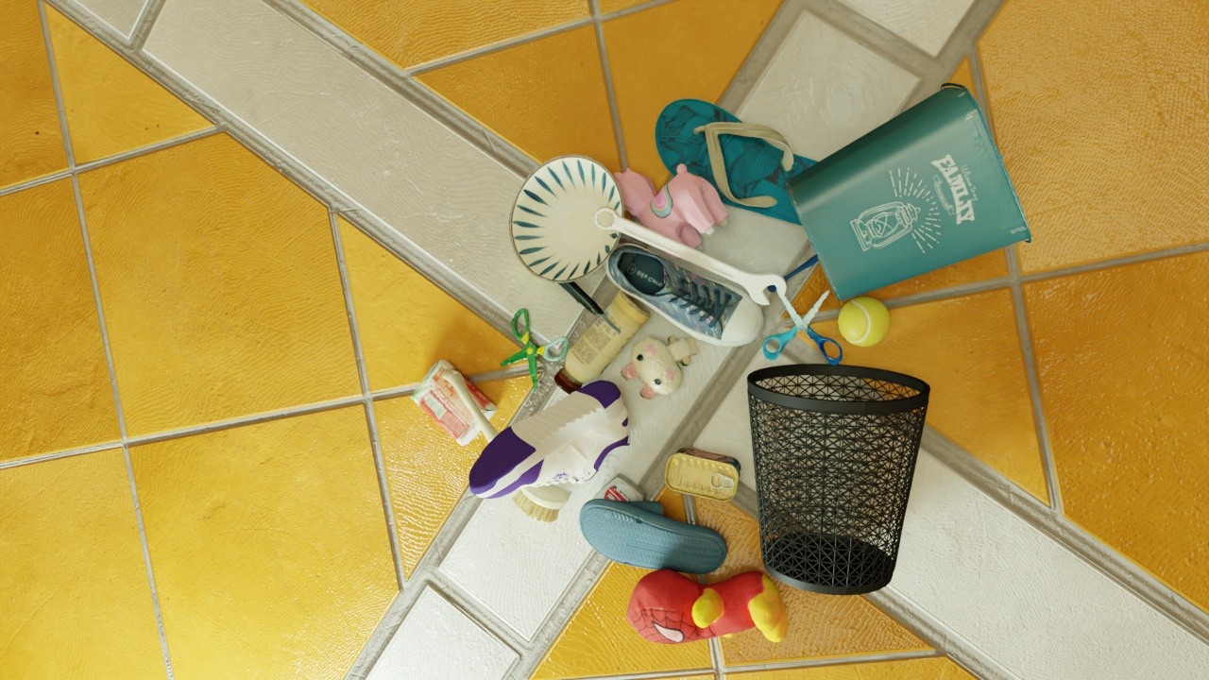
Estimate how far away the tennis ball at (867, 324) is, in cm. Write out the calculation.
Edge pixels: (837, 321), (890, 321)
Physical size across the view ≈ 6.8 cm
Size in pixels = 890 − 837 = 53 px
Focal length ≈ 870 px
Distance = focal length × physical size / size in pixels = 870 × 6.8 / 53 = 111.6 cm
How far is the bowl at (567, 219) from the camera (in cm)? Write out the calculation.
Edge pixels: (567, 156), (567, 282)
Physical size across the view ≈ 17.6 cm
Size in pixels = 282 − 156 = 126 px
Distance = focal length × physical size / size in pixels = 870 × 17.6 / 126 = 121.5 cm
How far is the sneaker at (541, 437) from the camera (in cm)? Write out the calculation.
Edge pixels: (472, 493), (627, 409)
Physical size across the view ≈ 24.6 cm
Size in pixels = √((627 − 472)² + (493 − 409)²) = 176 px
Distance = focal length × physical size / size in pixels = 870 × 24.6 / 176 = 121.6 cm
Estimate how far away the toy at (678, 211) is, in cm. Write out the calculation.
Edge pixels: (619, 172), (697, 248)
Physical size across the view ≈ 14.7 cm
Size in pixels = √((697 − 619)² + (248 − 172)²) = 109 px
Distance = focal length × physical size / size in pixels = 870 × 14.7 / 109 = 117.3 cm
